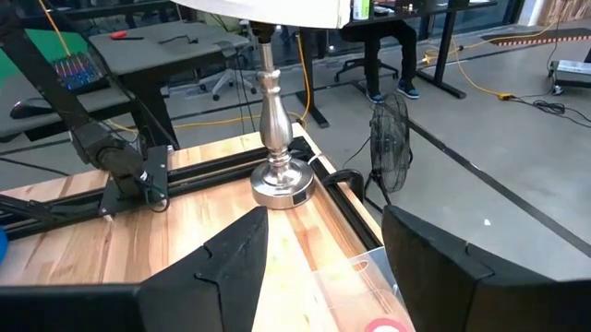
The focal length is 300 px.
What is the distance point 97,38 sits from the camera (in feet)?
4.22

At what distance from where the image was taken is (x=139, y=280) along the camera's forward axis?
463 mm

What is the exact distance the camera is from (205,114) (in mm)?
2870

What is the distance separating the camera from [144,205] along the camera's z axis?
58.6 cm

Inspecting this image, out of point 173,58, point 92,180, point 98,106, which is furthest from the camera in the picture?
point 173,58

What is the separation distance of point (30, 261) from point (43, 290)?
658 millimetres

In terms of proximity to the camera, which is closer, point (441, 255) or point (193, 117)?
point (441, 255)

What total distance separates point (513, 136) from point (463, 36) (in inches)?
110.70

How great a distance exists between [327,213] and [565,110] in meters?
3.04

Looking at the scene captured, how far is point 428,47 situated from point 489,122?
1.88 meters

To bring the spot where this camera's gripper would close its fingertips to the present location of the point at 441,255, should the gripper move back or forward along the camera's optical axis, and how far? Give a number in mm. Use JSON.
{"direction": "back", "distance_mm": 40}

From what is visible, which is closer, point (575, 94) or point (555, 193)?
point (555, 193)

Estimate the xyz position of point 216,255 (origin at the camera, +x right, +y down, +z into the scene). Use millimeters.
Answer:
(-19, 21, 68)

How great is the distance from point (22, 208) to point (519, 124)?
296.4cm

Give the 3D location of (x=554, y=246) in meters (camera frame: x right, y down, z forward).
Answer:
(1.237, 0.393, 1.443)

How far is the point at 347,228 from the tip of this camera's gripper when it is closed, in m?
0.42

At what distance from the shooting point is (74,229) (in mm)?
563

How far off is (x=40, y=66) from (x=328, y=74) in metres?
3.27

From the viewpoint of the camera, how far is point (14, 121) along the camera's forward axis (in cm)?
82.4

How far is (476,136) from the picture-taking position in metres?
2.30

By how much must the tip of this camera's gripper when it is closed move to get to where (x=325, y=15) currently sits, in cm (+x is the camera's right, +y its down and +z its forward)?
(1.7, -19.1, 23.0)

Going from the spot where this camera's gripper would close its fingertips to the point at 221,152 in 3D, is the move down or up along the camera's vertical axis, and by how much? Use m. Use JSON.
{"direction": "up", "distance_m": 0.053}

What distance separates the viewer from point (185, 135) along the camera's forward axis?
2.57 meters

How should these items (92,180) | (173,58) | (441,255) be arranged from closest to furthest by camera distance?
1. (441,255)
2. (92,180)
3. (173,58)

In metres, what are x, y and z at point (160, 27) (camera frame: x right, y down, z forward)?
(-0.653, -0.645, 1.368)

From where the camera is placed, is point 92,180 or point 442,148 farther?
point 442,148

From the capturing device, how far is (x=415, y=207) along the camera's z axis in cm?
172.4
